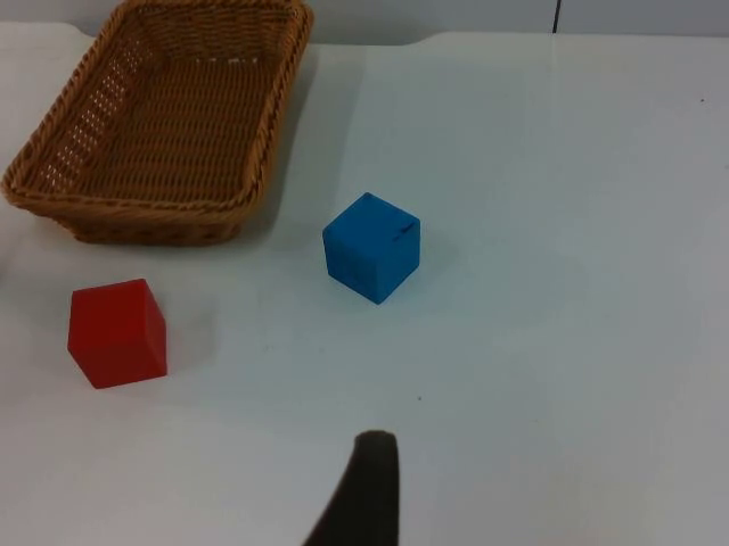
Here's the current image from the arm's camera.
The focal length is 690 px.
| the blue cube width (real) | 2.8 inches. |
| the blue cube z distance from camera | 18.4 inches. |
